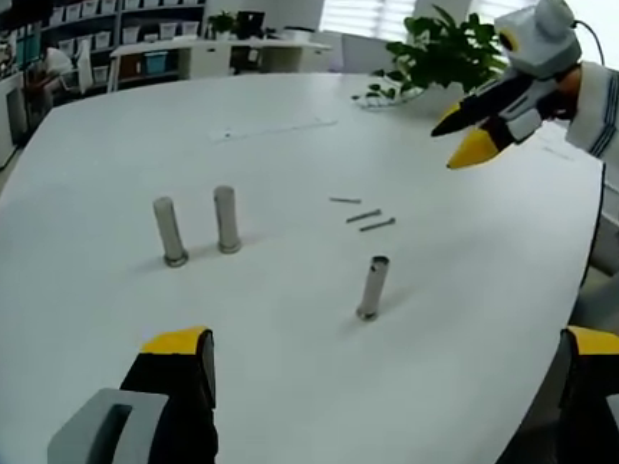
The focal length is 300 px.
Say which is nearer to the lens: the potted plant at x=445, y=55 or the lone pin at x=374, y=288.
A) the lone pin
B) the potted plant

A) the lone pin

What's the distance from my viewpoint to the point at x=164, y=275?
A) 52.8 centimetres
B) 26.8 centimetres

B) 26.8 centimetres

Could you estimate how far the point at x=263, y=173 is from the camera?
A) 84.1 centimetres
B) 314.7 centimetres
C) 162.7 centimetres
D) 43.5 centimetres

D) 43.5 centimetres

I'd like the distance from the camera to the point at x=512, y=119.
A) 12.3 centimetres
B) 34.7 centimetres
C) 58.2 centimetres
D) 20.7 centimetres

D) 20.7 centimetres

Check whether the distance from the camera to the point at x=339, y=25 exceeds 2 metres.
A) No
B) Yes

B) Yes

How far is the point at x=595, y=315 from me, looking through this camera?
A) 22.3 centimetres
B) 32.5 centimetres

A) 22.3 centimetres

